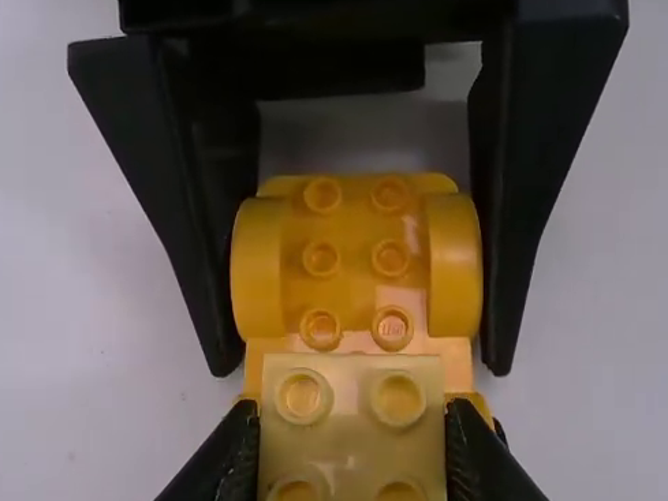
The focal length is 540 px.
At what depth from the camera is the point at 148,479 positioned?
13.5cm

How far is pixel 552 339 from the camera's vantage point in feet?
0.46

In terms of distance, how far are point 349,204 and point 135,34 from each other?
0.185 ft

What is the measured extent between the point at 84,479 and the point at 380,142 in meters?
0.12

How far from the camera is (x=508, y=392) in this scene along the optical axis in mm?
135

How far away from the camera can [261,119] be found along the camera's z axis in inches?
6.57

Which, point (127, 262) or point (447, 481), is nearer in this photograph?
point (447, 481)

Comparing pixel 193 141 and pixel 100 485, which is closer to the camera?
pixel 193 141

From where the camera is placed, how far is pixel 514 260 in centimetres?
11.1

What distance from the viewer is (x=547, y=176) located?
0.10m

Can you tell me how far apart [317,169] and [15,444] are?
110 mm

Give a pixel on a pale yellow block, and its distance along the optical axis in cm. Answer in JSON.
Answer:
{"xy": [354, 445], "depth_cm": 9.1}

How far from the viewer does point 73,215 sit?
0.16 metres

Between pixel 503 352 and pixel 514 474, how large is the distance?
58 millimetres

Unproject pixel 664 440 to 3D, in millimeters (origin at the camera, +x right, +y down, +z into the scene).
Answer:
(81, 46, 129)

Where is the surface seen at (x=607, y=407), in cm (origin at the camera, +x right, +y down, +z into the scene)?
(6.8, 3.9, 13.2)

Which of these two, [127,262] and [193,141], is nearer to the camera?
[193,141]

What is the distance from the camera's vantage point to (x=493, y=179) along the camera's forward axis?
0.350 feet
